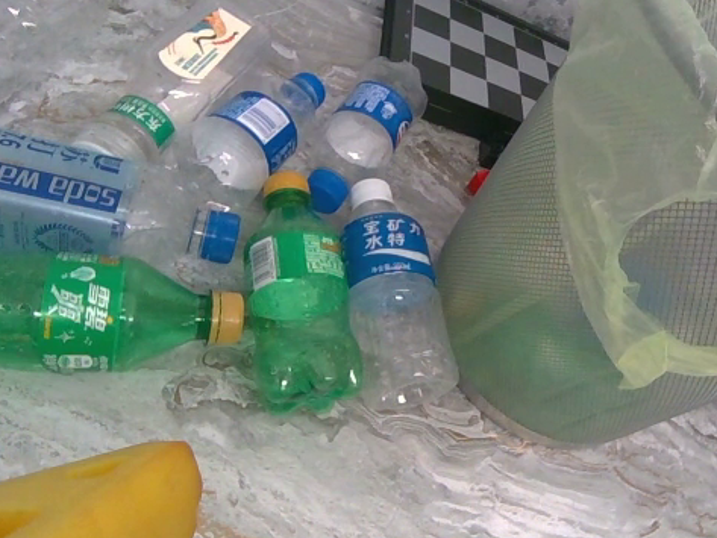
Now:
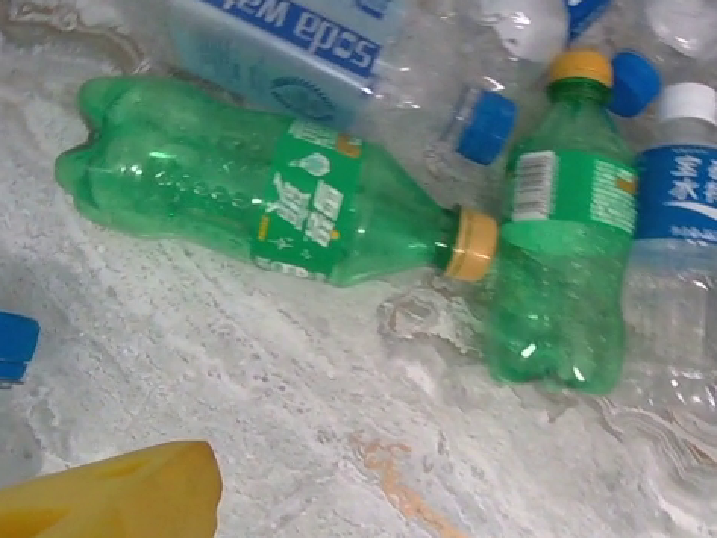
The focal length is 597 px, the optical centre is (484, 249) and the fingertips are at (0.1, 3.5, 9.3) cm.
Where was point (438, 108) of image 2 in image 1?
[177, 225]
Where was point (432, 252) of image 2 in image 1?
[195, 327]
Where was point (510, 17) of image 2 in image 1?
[218, 157]
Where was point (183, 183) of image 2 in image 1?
out of view
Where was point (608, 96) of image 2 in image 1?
[308, 198]
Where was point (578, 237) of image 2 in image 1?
[302, 286]
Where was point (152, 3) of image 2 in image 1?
out of view
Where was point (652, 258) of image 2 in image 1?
[365, 292]
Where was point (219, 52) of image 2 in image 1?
out of view
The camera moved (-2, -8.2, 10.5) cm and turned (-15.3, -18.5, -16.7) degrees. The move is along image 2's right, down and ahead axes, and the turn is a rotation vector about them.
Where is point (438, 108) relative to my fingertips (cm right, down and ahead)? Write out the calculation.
Match in image 1: (177, 225)
Lens distortion: small
Without the rotation = (177, 225) rotated by (15.3, 18.5, 16.7) degrees = (421, 13)
Disparity in y = 13 − 108 = -95 px
Pixels from centre = 13 − 249 = -236 px
Depth = (focal length × move down − pixels from centre × move ahead) / disparity = (597 × (-8.2) − (-236) × 10.5) / (-95) = (-4895.4 − (-2478)) / (-95) = -2417.4 / (-95) = 25.4 cm
Right of the camera = (x − centre x) × depth / focal length = (438 − 484) × 25.4 / 597 = -2.0 cm
Down from the camera = (y − centre y) × depth / focal length = (108 − 249) × 25.4 / 597 = -6.0 cm
From the fingertips = (right, down, depth) − fingertips = (-2.0, -6.0, 25.4) − (0.1, 3.5, 9.3) = (-2.1, -9.5, 16.1) cm
Between the fingers? no
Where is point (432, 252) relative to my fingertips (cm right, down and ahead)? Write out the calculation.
Match in image 1: (195, 327)
Lens distortion: small
Without the rotation = (195, 327) rotated by (15.3, 18.5, 16.7) degrees = (416, 115)
Disparity in y = 115 − 252 = -137 px
Pixels from centre = 115 − 249 = -134 px
Depth = (focal length × move down − pixels from centre × move ahead) / disparity = (597 × (-8.2) − (-134) × 10.5) / (-137) = (-4895.4 − (-1407)) / (-137) = -3488.4 / (-137) = 25.5 cm
Right of the camera = (x − centre x) × depth / focal length = (432 − 484) × 25.5 / 597 = -2.2 cm
Down from the camera = (y − centre y) × depth / focal length = (252 − 249) × 25.5 / 597 = 0.1 cm
From the fingertips = (right, down, depth) − fingertips = (-2.2, 0.1, 25.5) − (0.1, 3.5, 9.3) = (-2.3, -3.4, 16.2) cm
Between the fingers? no
